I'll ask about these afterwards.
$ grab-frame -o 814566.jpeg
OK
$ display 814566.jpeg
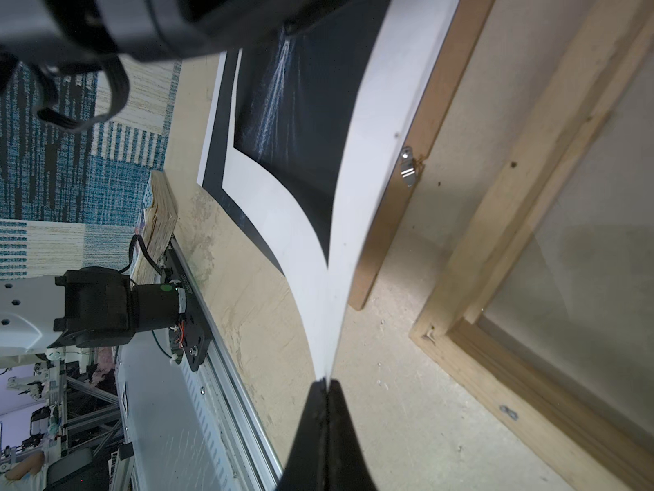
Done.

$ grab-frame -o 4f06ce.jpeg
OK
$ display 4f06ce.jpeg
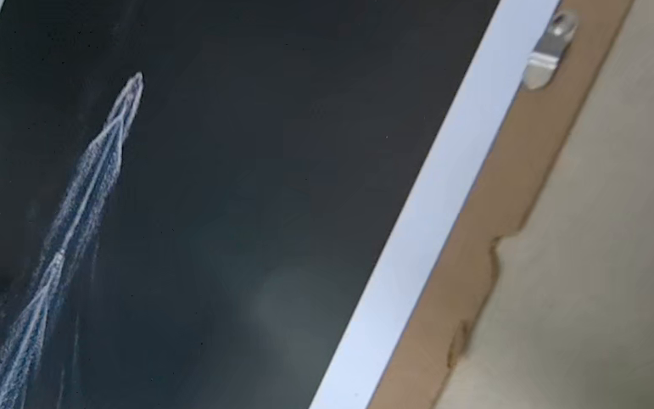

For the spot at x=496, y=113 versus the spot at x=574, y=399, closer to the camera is the spot at x=574, y=399.
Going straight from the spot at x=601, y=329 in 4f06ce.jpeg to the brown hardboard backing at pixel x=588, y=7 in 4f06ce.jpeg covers 3 inches.
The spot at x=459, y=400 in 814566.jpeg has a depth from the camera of 6 inches.
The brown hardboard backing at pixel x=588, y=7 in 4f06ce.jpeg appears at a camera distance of 7 inches.
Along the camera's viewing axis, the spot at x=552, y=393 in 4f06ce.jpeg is 6 inches out.
